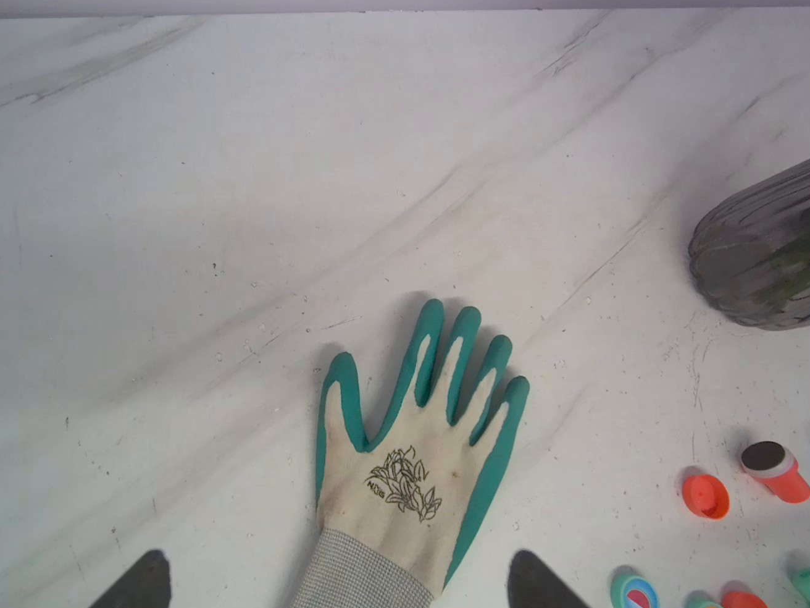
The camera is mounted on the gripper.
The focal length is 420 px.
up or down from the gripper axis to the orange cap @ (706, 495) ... down
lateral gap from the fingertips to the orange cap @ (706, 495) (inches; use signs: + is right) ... 10
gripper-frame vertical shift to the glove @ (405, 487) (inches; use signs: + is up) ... -4
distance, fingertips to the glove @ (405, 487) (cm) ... 17
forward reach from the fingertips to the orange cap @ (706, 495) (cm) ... 14
